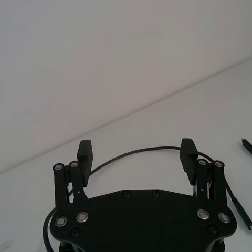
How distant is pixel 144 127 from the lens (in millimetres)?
459

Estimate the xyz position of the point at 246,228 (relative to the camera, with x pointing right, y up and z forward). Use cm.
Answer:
(13.6, -11.5, 22.8)

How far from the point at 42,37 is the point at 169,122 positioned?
0.30 meters

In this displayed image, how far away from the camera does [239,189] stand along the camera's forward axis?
0.889 ft

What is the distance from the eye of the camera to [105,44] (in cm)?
41.5

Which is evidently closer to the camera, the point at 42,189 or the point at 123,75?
the point at 42,189

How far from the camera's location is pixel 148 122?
0.47 meters

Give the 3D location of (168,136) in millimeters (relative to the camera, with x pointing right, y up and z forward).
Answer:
(85, -21, 417)

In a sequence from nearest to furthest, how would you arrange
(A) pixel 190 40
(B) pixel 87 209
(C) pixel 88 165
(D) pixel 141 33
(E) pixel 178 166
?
1. (B) pixel 87 209
2. (C) pixel 88 165
3. (E) pixel 178 166
4. (D) pixel 141 33
5. (A) pixel 190 40

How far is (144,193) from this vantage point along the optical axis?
0.368 ft

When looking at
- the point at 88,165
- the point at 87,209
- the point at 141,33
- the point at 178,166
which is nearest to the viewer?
the point at 87,209

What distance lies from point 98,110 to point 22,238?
274 millimetres

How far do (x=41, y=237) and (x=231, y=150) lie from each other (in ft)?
1.03

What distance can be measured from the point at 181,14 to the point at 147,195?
499mm

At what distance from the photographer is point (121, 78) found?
467mm

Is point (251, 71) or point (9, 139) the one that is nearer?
point (9, 139)

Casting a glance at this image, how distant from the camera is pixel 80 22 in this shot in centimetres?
37.1

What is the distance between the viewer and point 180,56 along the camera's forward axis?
0.54 metres

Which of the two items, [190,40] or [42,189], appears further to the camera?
[190,40]

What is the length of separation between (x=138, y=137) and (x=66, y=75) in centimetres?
18.8

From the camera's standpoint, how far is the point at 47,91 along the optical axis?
1.260 feet

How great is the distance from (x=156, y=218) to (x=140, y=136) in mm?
338

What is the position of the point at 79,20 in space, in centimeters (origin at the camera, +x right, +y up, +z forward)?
(-8.3, 18.8, 36.9)
